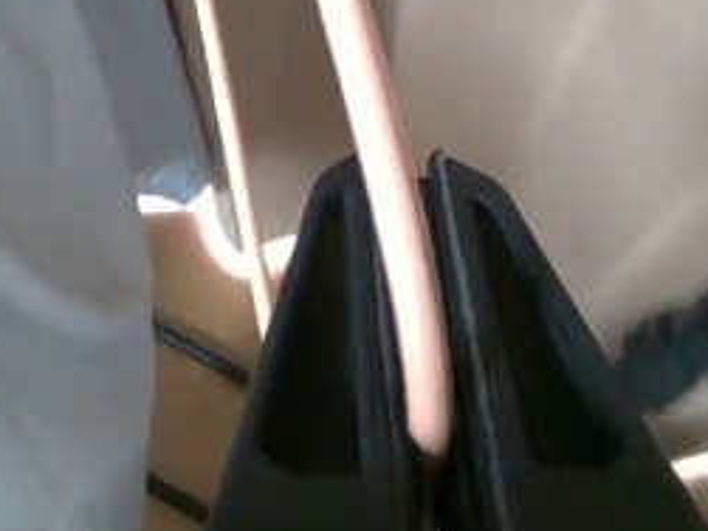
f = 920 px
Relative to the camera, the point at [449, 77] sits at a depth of 68.1 cm.
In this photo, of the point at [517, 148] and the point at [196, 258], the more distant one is the point at [196, 258].
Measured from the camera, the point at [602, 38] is 56.7 cm away.
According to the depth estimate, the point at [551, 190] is 74.9 cm from the camera.
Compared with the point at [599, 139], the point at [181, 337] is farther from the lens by 44.6 cm.
